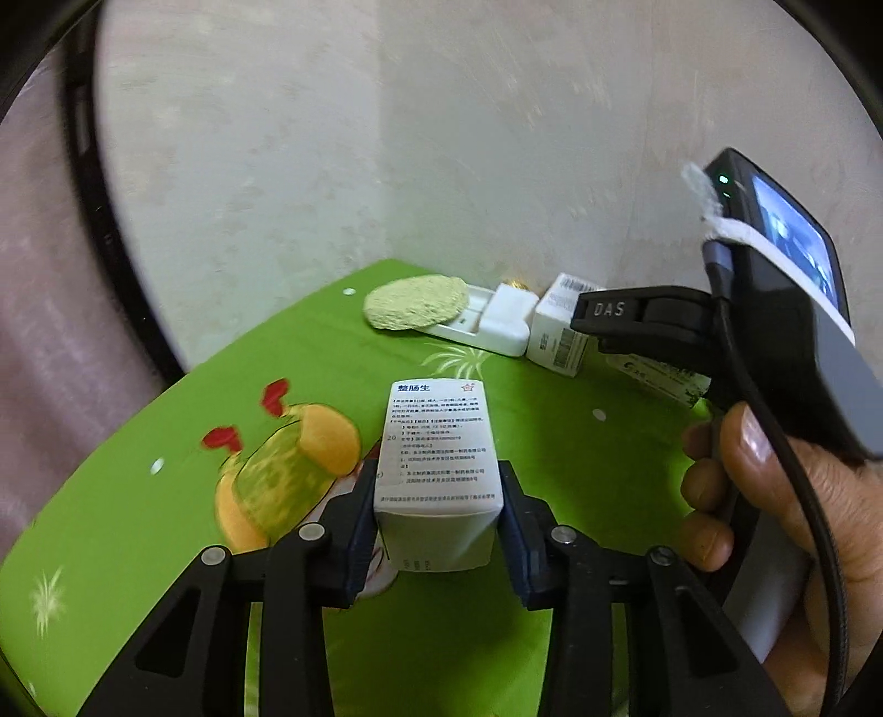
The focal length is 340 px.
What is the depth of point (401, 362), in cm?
23.0
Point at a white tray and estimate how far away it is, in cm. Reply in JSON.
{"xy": [497, 326], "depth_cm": 22.4}
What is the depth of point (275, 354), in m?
0.237
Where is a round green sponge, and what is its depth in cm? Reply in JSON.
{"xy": [417, 302], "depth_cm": 24.9}
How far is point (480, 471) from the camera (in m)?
0.102
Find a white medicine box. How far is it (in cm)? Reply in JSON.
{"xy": [436, 447], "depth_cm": 10.7}
